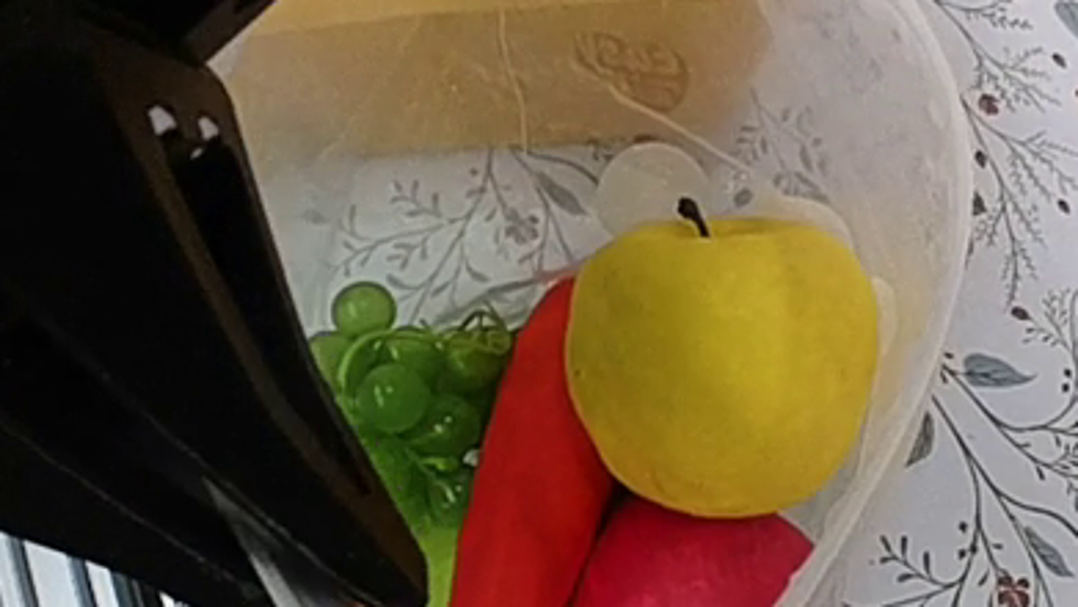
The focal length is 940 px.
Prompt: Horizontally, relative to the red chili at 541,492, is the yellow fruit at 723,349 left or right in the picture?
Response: Right

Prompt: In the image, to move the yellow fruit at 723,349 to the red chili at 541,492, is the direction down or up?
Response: Down

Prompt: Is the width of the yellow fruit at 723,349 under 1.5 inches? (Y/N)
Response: N

